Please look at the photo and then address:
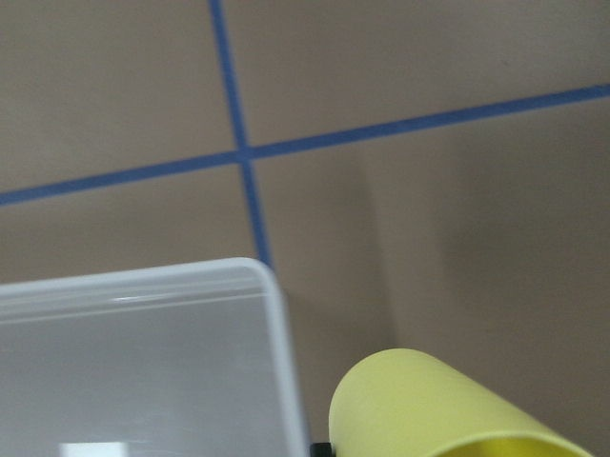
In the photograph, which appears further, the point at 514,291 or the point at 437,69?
the point at 437,69

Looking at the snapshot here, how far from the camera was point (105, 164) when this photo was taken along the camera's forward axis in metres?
0.316

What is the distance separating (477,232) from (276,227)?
0.448 feet

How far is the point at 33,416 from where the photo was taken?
29.2 cm

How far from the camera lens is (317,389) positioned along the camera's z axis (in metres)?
0.289

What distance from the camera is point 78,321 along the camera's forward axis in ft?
0.982

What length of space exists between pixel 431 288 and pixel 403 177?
0.254ft

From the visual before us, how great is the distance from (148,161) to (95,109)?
0.056 metres

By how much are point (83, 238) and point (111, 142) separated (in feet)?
0.233

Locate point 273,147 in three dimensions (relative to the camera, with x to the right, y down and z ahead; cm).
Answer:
(-2.3, -5.9, 31.2)

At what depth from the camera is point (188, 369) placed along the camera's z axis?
0.956 feet

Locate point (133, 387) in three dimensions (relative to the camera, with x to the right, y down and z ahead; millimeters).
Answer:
(-113, 103, 291)

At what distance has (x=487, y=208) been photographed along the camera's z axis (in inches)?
11.90

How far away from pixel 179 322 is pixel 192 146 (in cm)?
12.3

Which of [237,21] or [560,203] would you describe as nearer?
[560,203]

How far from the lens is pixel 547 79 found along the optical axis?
0.312 meters

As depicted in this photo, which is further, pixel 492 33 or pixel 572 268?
pixel 492 33

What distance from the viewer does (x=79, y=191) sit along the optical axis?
31.4 cm

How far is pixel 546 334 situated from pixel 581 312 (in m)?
0.028

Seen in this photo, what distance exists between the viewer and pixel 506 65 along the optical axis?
1.031ft

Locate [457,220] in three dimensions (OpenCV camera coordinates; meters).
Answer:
(0.104, -0.007, 0.302)
